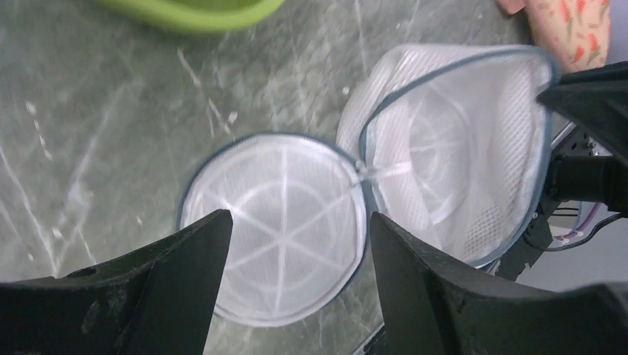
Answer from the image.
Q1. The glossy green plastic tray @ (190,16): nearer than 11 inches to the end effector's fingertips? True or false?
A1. True

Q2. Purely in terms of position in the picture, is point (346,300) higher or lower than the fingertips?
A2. Lower

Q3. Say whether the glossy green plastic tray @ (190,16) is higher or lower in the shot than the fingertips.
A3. Higher

